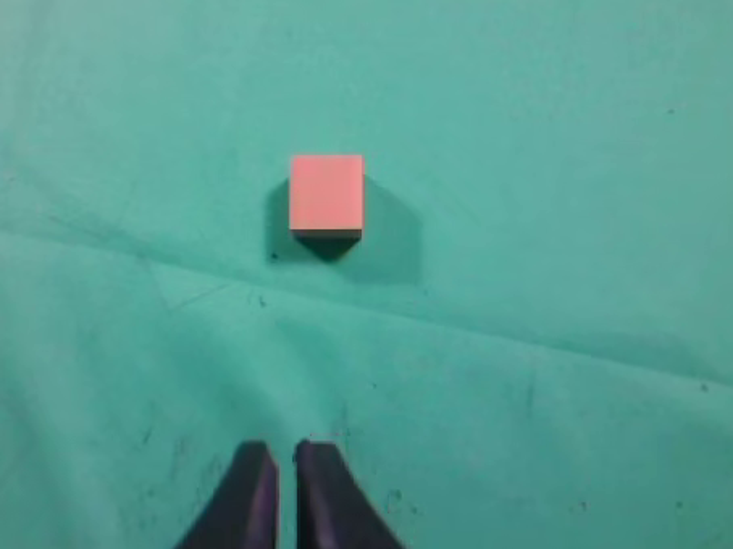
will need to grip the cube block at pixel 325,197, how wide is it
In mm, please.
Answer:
About 32 millimetres across.
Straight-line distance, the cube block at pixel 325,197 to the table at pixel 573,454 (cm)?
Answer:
15.7 centimetres
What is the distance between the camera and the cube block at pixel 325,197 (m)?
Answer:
It's 0.340 metres away.
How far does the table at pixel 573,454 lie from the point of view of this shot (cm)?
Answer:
Somewhere near 35.0 centimetres.
